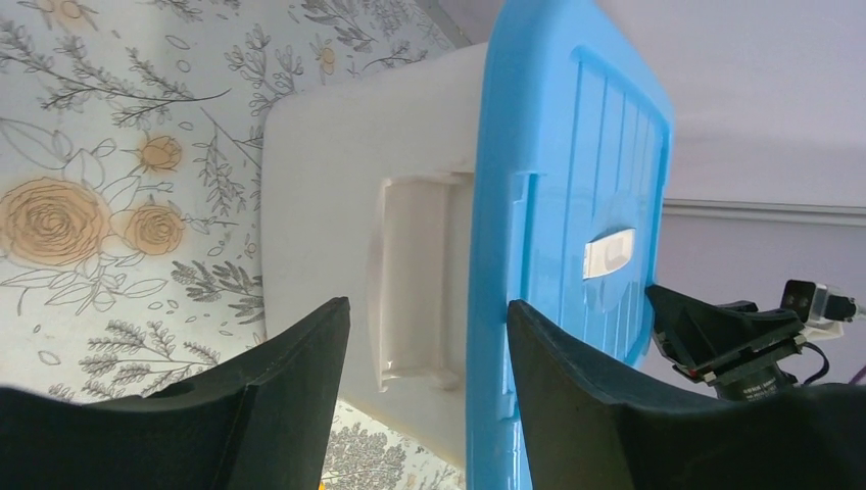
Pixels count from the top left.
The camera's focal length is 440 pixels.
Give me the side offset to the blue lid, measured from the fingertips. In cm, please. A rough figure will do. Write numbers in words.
Seven centimetres right
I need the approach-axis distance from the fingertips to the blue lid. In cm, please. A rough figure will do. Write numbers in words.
Eight centimetres
